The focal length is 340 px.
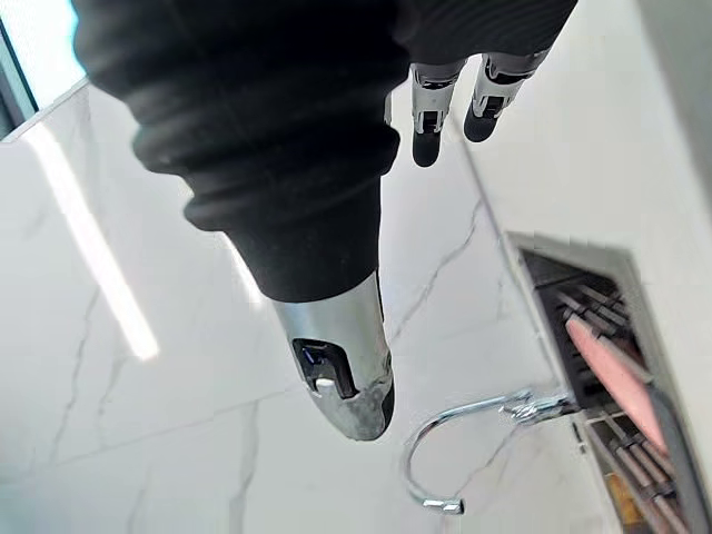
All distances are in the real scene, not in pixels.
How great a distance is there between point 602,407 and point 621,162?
16.96 inches

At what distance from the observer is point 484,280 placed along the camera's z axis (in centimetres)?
65.6

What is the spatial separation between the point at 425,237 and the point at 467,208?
0.095 meters

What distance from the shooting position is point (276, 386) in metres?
0.717

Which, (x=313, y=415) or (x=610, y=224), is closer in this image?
(x=610, y=224)

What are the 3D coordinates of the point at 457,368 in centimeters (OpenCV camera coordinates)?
(22.4, 18.4, 68.8)

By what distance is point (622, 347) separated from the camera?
0.322 metres

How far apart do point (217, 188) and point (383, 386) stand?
59 mm

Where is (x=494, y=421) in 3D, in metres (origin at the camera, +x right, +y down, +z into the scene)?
(0.296, 0.288, 0.682)

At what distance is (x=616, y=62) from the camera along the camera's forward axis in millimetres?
176

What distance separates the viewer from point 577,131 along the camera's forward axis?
0.243 m

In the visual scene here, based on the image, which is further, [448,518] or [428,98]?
[448,518]

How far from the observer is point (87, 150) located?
28.48 inches

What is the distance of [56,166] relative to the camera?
2.439 ft

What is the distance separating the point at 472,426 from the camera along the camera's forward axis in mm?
694

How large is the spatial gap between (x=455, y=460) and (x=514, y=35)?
79.8cm

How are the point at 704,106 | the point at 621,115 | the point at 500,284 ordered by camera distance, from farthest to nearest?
1. the point at 500,284
2. the point at 621,115
3. the point at 704,106

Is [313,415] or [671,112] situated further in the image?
[313,415]

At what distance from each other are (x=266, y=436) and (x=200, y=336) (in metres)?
0.264

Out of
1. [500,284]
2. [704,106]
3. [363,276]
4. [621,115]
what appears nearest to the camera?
[363,276]

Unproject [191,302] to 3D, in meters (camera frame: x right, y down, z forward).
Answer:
(-0.338, 0.050, 0.726)

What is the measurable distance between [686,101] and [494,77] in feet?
0.283

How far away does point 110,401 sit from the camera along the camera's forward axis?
31.81 inches
